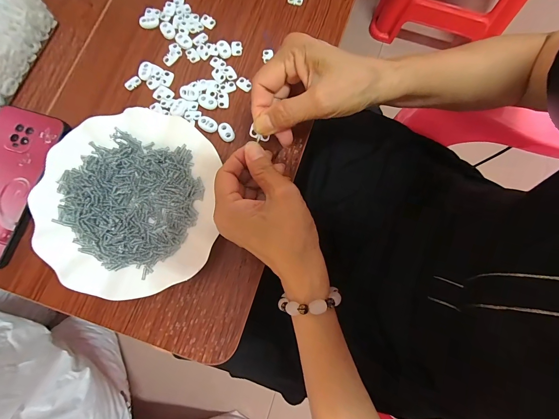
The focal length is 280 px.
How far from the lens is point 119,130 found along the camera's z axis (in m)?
0.298

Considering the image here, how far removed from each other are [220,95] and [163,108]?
0.066 metres

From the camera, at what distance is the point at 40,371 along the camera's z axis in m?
0.476

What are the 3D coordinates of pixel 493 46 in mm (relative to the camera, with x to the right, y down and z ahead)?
(212, -162, 279)

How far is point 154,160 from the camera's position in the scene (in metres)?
0.292

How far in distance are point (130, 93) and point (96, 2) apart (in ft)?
0.442

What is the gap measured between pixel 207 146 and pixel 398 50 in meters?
0.919

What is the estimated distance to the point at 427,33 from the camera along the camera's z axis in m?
0.939

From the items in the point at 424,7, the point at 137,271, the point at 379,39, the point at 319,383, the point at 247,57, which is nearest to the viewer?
the point at 319,383

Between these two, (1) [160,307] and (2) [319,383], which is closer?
(2) [319,383]

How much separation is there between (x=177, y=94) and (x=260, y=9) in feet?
0.499

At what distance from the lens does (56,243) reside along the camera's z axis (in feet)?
0.898

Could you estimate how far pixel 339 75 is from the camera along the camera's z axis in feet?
0.720

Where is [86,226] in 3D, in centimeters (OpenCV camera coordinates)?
(-19.1, 1.7, 27.9)

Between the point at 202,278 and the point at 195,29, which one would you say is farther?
the point at 195,29

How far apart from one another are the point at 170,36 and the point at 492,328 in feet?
1.708

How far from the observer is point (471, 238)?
0.376 meters

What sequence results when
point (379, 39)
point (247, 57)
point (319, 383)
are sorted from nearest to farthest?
point (319, 383), point (247, 57), point (379, 39)

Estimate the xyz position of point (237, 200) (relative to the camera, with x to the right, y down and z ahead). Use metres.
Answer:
(-0.033, -0.007, 0.225)

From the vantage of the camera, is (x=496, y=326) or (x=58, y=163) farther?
(x=496, y=326)

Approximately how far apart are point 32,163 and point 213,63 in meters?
0.223

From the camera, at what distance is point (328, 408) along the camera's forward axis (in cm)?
22.4

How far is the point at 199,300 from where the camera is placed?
282mm
